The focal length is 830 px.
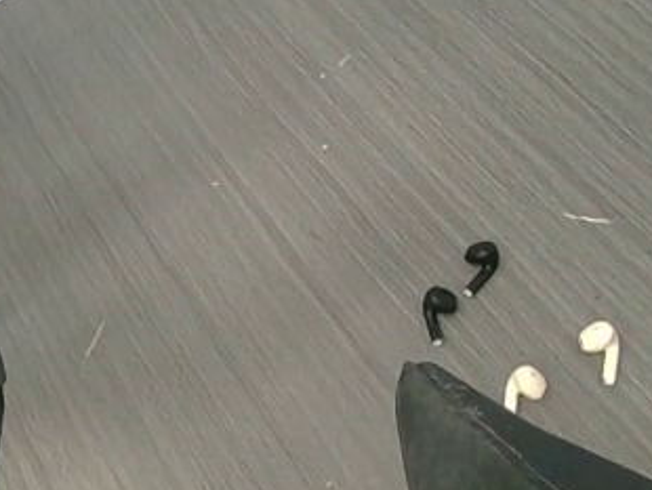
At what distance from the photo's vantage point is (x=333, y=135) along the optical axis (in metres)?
0.53

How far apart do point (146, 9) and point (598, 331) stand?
38.7cm

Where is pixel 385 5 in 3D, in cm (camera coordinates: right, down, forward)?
(3.8, -16.0, 56.8)

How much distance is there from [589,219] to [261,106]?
0.704 feet

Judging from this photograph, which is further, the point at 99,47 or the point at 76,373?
the point at 99,47

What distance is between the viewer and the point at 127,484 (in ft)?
1.47

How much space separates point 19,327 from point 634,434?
35.6 centimetres

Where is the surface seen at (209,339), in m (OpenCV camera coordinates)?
(-0.069, 0.056, 0.479)

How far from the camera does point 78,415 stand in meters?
0.47

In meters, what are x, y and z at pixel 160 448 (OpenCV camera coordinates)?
(-0.093, 0.115, 0.454)

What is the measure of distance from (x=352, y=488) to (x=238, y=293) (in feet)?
0.43

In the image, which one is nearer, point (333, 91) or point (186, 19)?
point (333, 91)

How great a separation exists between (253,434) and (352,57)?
0.26 m

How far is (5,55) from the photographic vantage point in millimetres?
613

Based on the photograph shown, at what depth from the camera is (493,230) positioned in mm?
482

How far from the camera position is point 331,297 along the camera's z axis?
0.48 meters

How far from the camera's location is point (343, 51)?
0.56m

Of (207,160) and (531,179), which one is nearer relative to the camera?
(531,179)

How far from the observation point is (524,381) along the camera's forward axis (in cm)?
43.4

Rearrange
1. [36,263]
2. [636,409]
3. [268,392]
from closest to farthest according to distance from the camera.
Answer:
[636,409], [268,392], [36,263]

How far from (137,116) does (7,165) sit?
10.1 cm

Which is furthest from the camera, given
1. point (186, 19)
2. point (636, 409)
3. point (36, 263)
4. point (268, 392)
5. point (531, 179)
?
point (186, 19)

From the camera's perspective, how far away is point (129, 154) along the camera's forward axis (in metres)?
0.55
